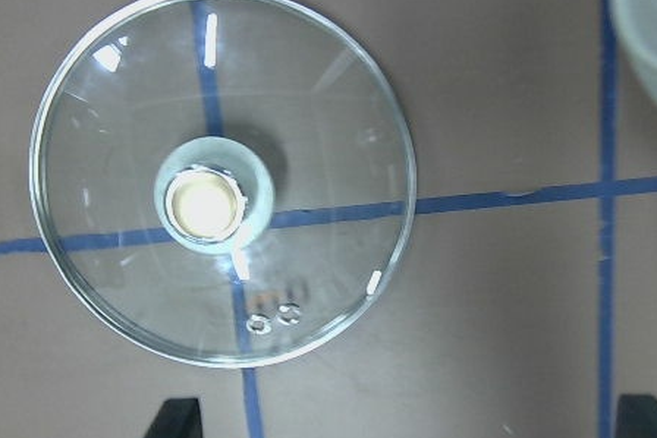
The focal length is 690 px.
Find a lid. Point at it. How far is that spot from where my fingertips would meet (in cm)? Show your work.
Where the fingertips would meet: at (407, 413), depth ≈ 15.9 cm
Lid: at (223, 157), depth ≈ 38.7 cm
Forward = object depth − fingertip depth = 38.7 − 15.9 = 22.8 cm
Right of the fingertips ≈ -8.7 cm
Down from the fingertips ≈ -8.9 cm
Total distance = √(forward² + right² + down²) = √(22.8² + (-8.7)² + (-8.9)²) = 26.0 cm
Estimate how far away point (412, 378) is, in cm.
46.3
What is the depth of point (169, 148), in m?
0.428
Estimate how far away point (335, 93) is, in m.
0.418
